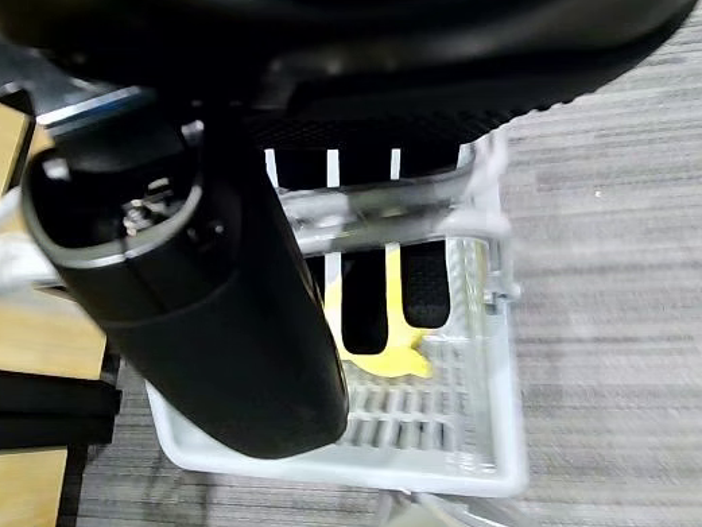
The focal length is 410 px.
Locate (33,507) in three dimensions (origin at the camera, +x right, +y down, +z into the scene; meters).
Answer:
(-0.406, 0.311, 0.495)

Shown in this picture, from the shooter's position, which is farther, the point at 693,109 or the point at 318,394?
the point at 693,109

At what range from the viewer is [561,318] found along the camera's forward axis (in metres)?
0.597

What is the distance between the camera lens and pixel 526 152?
700 mm

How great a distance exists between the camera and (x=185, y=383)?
0.228 feet

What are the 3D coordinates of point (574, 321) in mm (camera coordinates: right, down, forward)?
(316, 82, 592)

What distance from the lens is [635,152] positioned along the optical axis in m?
0.662

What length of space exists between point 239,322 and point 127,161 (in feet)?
0.092

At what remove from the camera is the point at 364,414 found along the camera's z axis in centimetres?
39.6

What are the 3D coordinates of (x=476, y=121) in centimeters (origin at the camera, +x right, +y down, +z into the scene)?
(2.0, -2.3, 6.8)

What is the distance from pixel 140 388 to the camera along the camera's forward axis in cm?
68.8

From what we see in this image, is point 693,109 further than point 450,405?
Yes

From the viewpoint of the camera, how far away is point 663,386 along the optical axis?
54.6 cm

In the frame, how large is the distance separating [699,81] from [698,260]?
312mm

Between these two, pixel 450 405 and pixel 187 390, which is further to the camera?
pixel 450 405

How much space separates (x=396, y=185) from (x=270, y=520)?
63.9 centimetres

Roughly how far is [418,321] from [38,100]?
0.111 meters

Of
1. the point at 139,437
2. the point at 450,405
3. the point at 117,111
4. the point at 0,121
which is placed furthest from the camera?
the point at 139,437

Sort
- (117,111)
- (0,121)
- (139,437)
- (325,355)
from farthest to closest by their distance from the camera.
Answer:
(139,437), (0,121), (325,355), (117,111)

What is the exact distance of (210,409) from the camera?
7.6 cm

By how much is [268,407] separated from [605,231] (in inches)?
26.79

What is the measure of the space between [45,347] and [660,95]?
3.261 ft

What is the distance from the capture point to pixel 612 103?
70.0 centimetres
